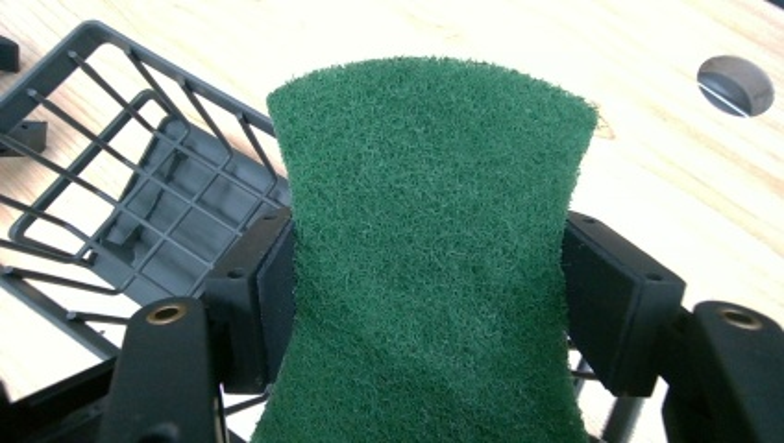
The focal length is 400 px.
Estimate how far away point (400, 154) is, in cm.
7.8
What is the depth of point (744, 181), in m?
0.248
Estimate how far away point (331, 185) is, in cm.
8.0
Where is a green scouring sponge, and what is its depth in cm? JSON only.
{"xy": [433, 144], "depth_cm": 7.8}
